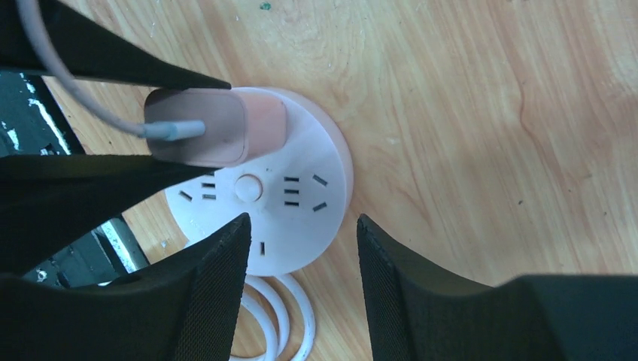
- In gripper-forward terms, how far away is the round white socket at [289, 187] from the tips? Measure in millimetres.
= 19
